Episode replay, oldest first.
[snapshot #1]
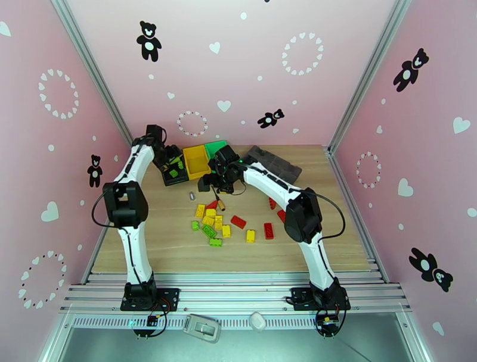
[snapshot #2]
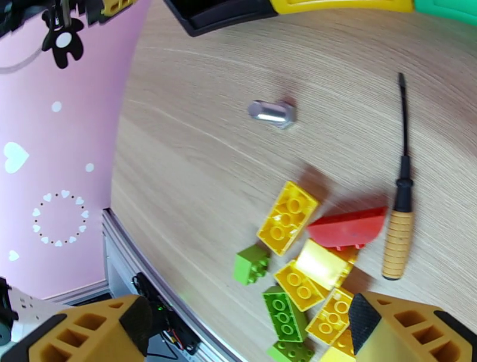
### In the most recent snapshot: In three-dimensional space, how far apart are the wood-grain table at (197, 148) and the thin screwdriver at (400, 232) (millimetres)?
245 millimetres

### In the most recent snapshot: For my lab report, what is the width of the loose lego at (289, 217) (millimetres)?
34 millimetres

